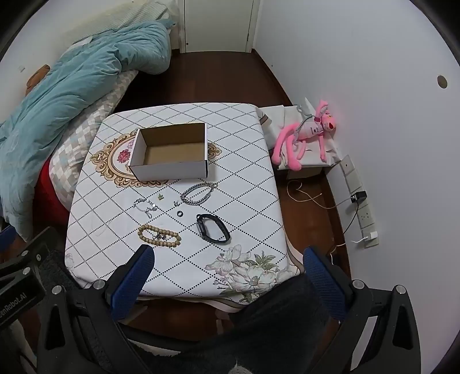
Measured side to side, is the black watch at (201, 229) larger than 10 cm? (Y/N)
N.
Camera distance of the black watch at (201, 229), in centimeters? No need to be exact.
37
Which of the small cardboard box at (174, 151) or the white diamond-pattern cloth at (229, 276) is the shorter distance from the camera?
white diamond-pattern cloth
